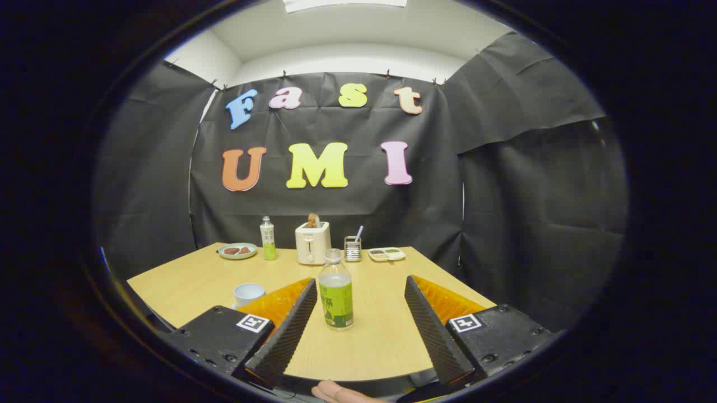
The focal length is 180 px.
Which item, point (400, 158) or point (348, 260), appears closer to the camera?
point (348, 260)

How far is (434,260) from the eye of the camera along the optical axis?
1.03m

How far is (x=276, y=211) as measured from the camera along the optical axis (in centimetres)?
96.3

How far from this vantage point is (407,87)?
1034 millimetres

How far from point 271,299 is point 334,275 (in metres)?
0.19

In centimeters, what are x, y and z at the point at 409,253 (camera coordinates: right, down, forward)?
(22.1, 26.8, 82.0)

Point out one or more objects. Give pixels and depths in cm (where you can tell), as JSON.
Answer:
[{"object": "clear bottle", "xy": [336, 291]}, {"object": "wooden table", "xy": [381, 341]}, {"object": "white tray", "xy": [386, 254], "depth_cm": 76.6}, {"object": "small metal holder", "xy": [352, 248], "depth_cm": 76.3}, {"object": "white toaster", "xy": [312, 242], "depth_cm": 67.0}, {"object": "white cup", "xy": [248, 293], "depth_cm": 28.8}]

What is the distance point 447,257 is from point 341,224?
702 millimetres

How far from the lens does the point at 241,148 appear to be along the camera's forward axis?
3.070ft

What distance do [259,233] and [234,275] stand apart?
1.648 ft

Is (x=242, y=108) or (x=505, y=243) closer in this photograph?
(x=505, y=243)

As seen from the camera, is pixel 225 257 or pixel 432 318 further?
pixel 225 257

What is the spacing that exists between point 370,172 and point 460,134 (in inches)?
25.96

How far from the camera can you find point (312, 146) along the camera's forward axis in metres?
1.01

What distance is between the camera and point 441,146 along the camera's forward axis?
40.36 inches

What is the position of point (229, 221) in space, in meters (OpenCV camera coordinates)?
(-0.847, 0.118, 0.909)

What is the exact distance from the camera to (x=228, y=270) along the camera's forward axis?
0.50 meters

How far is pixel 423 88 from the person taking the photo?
1028 mm
